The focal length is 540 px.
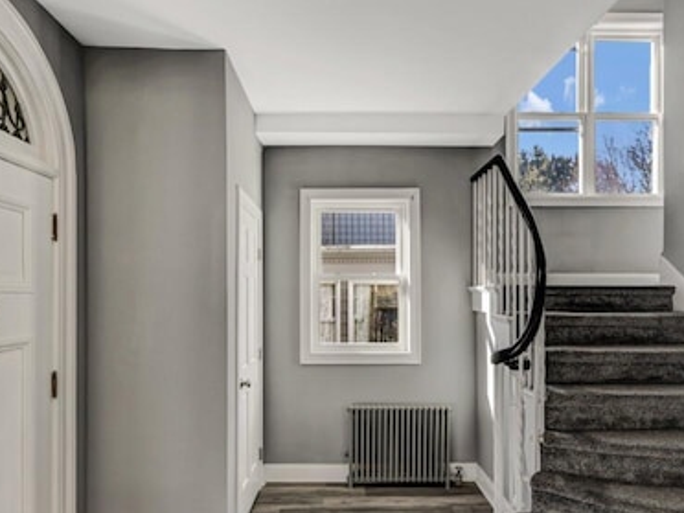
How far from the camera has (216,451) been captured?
2.60 meters

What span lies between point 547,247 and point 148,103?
3.05 m

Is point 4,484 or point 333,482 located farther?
point 333,482

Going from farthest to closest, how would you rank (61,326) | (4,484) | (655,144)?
(655,144) → (61,326) → (4,484)

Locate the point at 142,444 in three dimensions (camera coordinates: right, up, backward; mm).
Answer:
(-981, -925, -2590)

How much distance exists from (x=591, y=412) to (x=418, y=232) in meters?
1.96

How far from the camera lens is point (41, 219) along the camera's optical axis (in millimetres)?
2333

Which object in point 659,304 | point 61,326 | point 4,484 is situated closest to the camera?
point 4,484

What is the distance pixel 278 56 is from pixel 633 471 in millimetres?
2532

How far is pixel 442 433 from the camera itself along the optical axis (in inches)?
153

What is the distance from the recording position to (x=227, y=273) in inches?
106

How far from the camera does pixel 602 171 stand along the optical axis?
4343 millimetres

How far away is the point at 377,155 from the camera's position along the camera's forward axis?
164 inches

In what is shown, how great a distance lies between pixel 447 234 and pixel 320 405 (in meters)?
1.61

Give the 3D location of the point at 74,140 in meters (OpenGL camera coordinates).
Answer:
(-1.25, 0.53, -2.58)

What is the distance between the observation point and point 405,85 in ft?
10.6

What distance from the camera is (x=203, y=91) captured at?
2743 mm

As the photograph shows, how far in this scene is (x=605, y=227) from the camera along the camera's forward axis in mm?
4244

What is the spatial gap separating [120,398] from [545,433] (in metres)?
2.01

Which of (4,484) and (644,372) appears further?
(644,372)

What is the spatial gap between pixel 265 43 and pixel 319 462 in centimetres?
287

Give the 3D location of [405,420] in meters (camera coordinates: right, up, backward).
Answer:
(0.47, -1.21, -3.90)

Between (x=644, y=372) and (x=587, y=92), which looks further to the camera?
(x=587, y=92)
